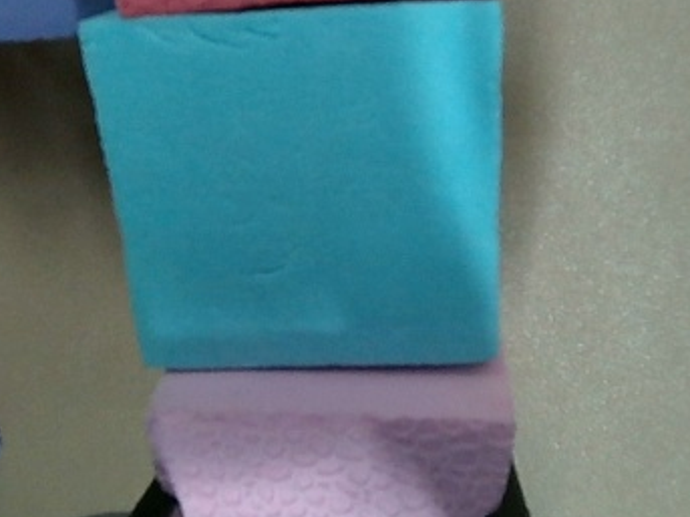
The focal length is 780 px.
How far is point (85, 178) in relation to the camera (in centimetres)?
18.6

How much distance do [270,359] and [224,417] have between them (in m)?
0.012

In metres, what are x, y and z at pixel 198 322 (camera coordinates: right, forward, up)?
(-0.024, 0.131, -0.010)

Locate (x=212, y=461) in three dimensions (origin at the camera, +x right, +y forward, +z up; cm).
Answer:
(-2.2, 13.6, -3.4)

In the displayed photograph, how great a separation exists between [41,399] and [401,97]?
0.488 feet

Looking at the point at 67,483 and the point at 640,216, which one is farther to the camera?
the point at 67,483

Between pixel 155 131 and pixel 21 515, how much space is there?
16.1 centimetres

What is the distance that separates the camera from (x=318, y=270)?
0.124 m

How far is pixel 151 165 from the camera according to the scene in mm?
120

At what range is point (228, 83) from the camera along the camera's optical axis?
11.3 centimetres

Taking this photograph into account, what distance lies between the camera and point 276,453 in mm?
135

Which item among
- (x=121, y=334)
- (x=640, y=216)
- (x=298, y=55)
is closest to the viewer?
(x=298, y=55)

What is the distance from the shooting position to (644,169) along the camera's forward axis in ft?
0.558

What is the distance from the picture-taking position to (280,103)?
11.3cm

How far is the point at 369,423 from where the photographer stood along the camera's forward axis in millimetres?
131

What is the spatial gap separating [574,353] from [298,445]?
8.7cm

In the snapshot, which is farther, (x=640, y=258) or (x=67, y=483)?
(x=67, y=483)

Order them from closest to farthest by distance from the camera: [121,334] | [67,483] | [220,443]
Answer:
[220,443], [121,334], [67,483]

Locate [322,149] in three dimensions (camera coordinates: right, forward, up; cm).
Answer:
(-0.3, 11.6, 1.6)

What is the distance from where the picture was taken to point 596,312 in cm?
18.6

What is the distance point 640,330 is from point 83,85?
0.468ft

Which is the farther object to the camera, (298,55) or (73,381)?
(73,381)

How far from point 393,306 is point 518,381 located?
0.271 feet
